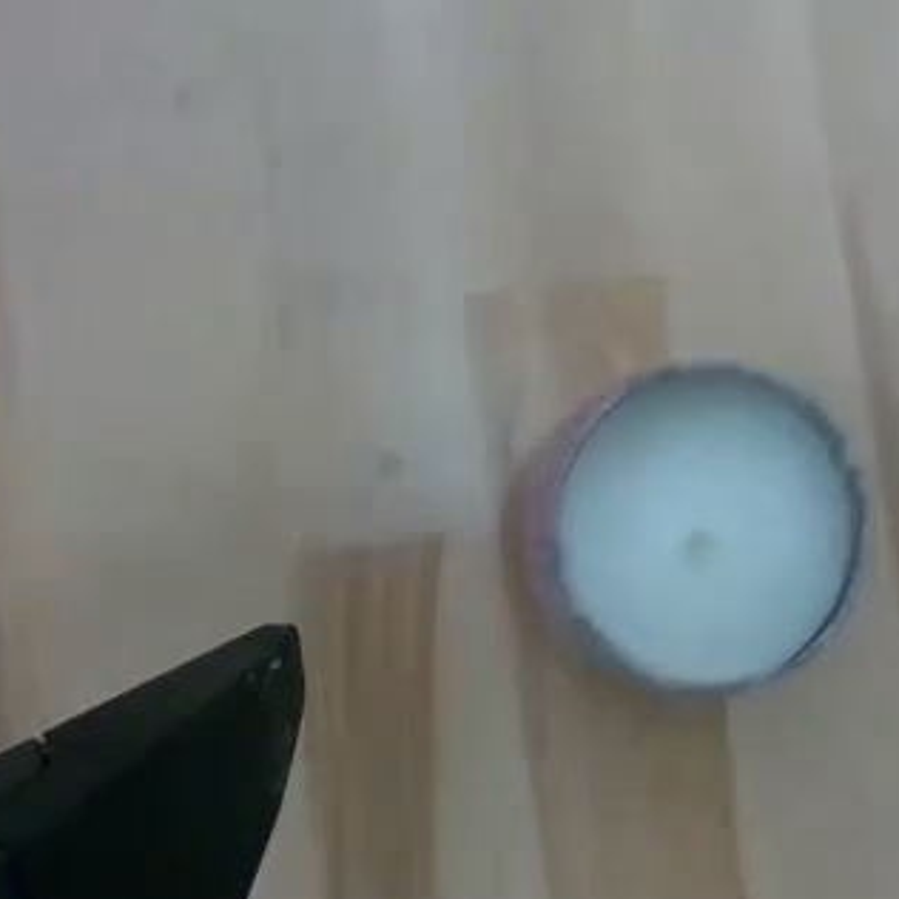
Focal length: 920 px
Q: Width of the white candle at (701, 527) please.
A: Something like 0.056 meters.
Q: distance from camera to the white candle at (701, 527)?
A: It's 0.159 meters away.
